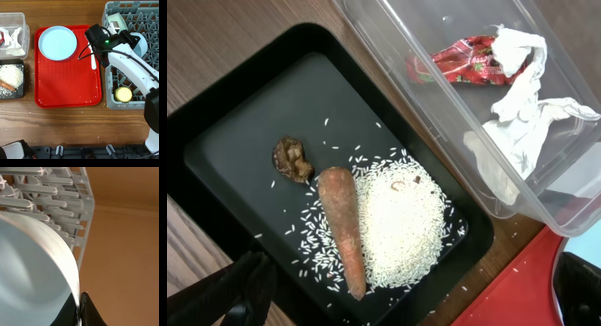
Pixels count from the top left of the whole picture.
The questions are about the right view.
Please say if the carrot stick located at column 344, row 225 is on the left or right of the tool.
left
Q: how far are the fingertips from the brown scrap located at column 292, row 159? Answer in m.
around 0.205 meters
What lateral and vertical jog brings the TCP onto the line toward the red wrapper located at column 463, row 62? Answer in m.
right 0.052 meters, then up 0.033 meters
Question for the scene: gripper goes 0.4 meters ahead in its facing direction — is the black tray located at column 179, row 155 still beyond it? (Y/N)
N
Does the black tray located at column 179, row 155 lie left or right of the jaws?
left
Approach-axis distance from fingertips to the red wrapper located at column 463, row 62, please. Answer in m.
around 0.250 meters
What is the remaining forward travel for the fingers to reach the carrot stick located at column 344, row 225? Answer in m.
around 0.141 meters
